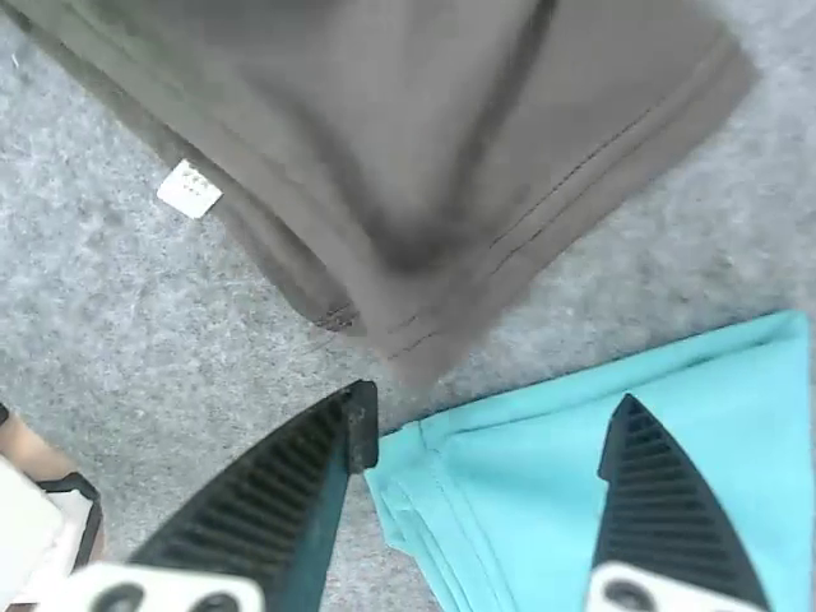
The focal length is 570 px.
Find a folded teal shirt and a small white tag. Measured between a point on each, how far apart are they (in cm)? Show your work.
Folded teal shirt: pixel (574, 460), depth ≈ 21.4 cm
Small white tag: pixel (189, 190), depth ≈ 19.5 cm
Offset in the image plane ≈ 16.6 cm
Depth offset = 21.4 − 19.5 = 1.9 cm
Total distance = √(offset in the image plane² + depth offset²) = √(16.6² + 1.9²) = 16.7 cm
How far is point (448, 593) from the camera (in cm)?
24.0
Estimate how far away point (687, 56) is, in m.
0.176
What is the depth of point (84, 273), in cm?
20.8
